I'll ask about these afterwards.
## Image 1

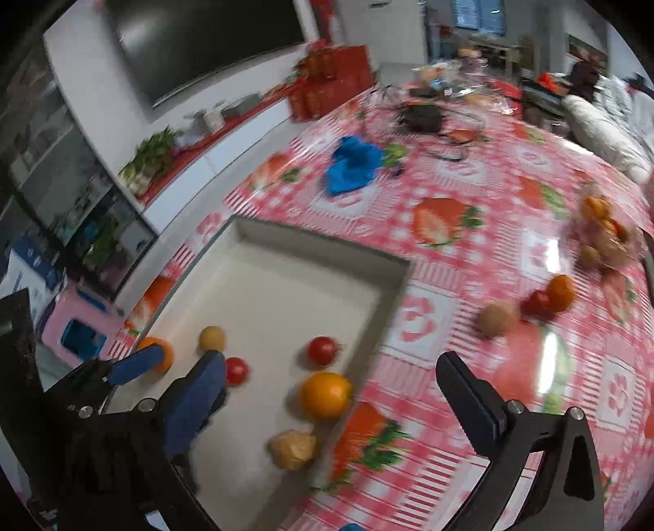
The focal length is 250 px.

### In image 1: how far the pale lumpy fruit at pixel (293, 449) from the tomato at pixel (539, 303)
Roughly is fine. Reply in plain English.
The distance from the pale lumpy fruit at pixel (293, 449) to the tomato at pixel (539, 303) is 224 millimetres.

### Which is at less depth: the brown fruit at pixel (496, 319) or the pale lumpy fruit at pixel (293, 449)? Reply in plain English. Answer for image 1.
When the brown fruit at pixel (496, 319) and the pale lumpy fruit at pixel (293, 449) are compared by distance to the camera, the closer is the pale lumpy fruit.

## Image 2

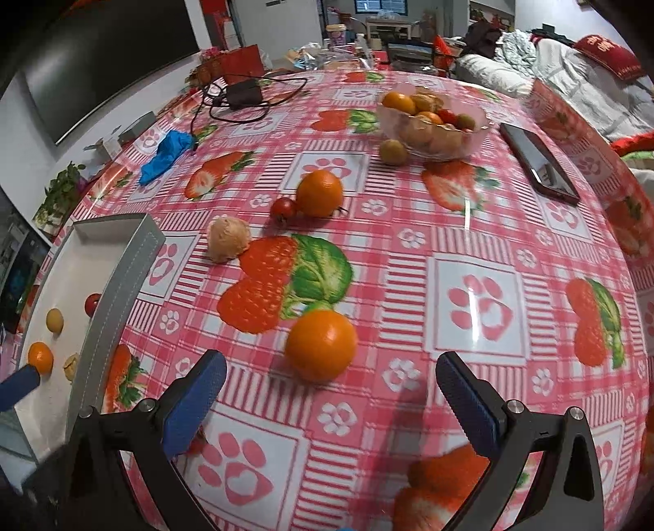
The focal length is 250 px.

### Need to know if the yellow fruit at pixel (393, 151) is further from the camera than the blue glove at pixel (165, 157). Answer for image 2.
nope

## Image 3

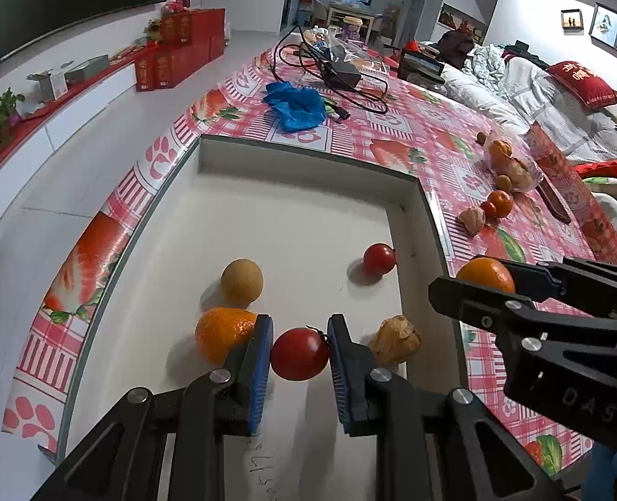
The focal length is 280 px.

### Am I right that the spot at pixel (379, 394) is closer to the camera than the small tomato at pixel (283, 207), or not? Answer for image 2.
yep

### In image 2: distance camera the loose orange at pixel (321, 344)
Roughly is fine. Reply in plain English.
The range from the camera to the loose orange at pixel (321, 344) is 108 millimetres.

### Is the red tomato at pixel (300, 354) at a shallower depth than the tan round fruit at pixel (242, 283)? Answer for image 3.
yep

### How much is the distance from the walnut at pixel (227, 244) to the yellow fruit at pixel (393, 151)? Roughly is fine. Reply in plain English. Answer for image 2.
Going straight from the walnut at pixel (227, 244) to the yellow fruit at pixel (393, 151) covers 160 millimetres.

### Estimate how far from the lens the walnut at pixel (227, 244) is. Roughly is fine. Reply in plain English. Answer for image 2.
From where the picture was taken, the walnut at pixel (227, 244) is about 164 millimetres away.

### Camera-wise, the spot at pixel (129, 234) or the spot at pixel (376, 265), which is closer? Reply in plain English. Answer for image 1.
Between the spot at pixel (129, 234) and the spot at pixel (376, 265), the one closer to the camera is the spot at pixel (376, 265).

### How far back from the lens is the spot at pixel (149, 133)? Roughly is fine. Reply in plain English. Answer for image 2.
Along the camera's viewing axis, the spot at pixel (149, 133) is 326 millimetres out.

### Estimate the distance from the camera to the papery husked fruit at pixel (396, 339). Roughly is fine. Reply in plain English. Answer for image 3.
Seen from the camera, the papery husked fruit at pixel (396, 339) lies at a depth of 145 millimetres.

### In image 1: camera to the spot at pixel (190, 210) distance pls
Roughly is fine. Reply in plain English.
The spot at pixel (190, 210) is at a depth of 1375 millimetres.

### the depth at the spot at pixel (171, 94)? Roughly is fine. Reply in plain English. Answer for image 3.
The distance between the lens and the spot at pixel (171, 94) is 1528 millimetres.

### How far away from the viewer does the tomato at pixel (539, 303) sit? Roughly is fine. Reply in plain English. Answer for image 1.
The tomato at pixel (539, 303) has a depth from the camera of 160 millimetres.

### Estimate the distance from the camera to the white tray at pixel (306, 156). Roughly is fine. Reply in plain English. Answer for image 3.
The z-distance from the camera to the white tray at pixel (306, 156) is 233 millimetres.

